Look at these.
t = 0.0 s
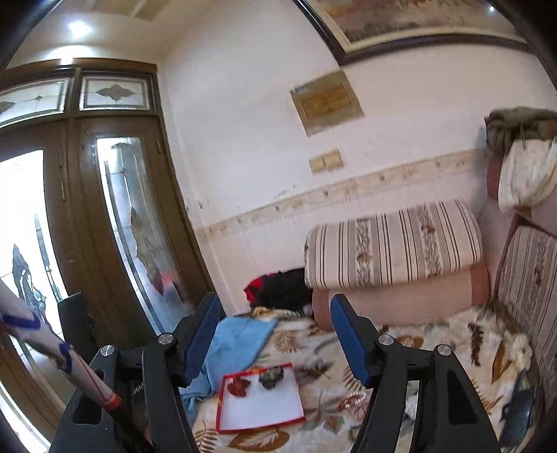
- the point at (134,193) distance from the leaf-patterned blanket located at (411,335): 165.6 cm.
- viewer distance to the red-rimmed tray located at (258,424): 44.1 cm.
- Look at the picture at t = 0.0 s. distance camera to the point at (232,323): 104.3 cm.
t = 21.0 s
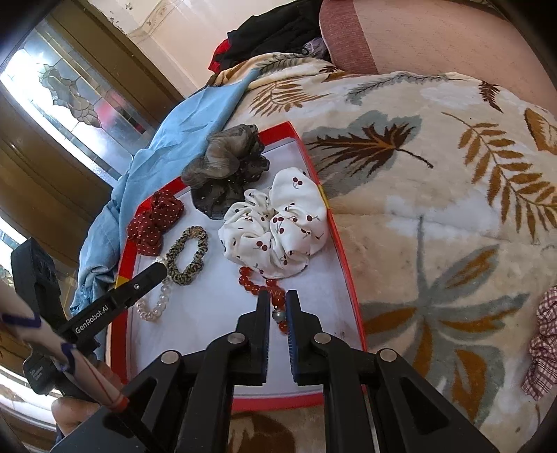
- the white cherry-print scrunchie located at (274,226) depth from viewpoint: 13.7 cm.
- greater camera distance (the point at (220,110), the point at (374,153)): The point at (220,110).
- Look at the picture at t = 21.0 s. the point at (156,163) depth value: 39.7 cm.
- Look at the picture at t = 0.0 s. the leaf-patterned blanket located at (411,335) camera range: 60.6 cm.
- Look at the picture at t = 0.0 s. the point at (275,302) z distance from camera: 109.9 cm.
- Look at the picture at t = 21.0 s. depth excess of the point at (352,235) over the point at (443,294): 5.0 cm.
